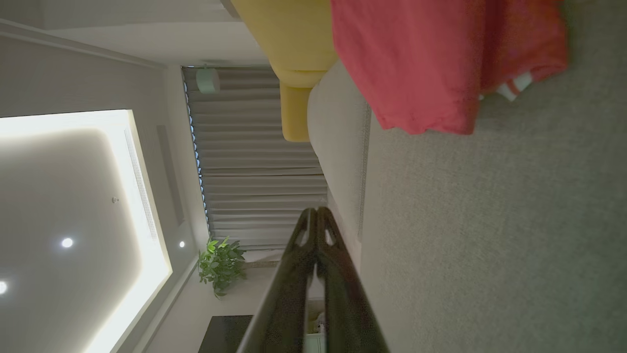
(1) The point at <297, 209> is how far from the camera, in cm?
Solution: About 401 centimetres.
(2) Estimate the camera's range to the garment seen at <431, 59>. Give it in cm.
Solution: About 13 centimetres.
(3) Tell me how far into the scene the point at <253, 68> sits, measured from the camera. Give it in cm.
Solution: About 328 centimetres.
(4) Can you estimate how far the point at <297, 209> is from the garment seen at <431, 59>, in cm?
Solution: About 391 centimetres.
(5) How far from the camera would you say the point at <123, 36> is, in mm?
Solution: About 1703 millimetres.
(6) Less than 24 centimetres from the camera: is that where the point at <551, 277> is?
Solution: Yep.
